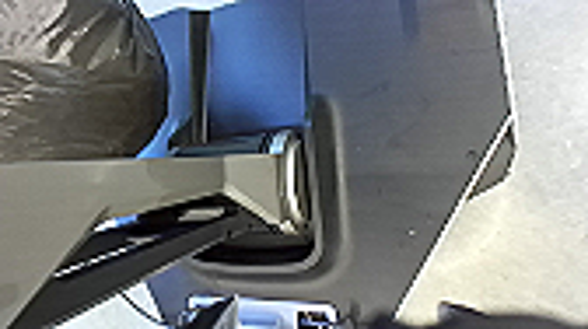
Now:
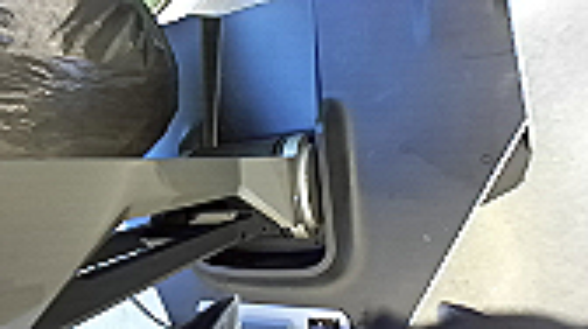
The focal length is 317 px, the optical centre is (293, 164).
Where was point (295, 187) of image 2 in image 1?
[281, 183]
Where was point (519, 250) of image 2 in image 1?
[505, 243]
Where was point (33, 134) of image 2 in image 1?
[13, 140]
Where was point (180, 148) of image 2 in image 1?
[169, 144]
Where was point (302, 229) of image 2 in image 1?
[290, 225]
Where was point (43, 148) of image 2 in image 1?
[23, 155]
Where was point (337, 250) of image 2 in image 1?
[325, 246]
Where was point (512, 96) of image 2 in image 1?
[495, 93]
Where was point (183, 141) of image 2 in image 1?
[173, 137]
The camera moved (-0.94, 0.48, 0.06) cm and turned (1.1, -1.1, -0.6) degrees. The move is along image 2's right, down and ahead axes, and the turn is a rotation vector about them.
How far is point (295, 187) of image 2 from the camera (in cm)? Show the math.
Same point in image 1: (281, 183)
Lens distortion: small
Corrected for the turn = (281, 183) rotated by (-1.1, 1.1, 0.6) degrees = (287, 189)
Disparity in x = 287 - 295 = -8 px, too small to triangulate
Estimated depth ≈ 32.3 cm
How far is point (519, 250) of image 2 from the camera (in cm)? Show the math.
Same point in image 1: (505, 243)
Lens distortion: small
Corrected for the turn = (505, 243) rotated by (-1.1, 1.1, 0.6) degrees = (514, 253)
Disparity in x = 514 - 519 = -5 px, too small to triangulate
Estimated depth ≈ 58.5 cm
